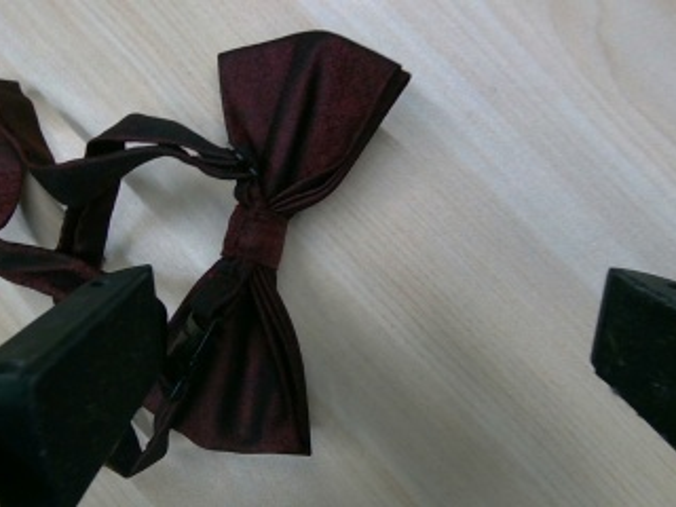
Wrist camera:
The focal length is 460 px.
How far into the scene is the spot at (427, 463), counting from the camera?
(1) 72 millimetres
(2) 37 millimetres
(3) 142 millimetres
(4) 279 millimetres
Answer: 3
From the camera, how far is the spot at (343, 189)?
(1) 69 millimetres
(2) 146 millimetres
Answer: 2
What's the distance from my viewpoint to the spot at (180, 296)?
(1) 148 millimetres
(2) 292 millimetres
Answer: 1
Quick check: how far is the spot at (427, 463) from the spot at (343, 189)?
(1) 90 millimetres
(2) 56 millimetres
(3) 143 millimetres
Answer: 1
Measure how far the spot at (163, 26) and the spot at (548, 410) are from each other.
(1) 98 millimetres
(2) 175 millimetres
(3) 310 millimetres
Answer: 2
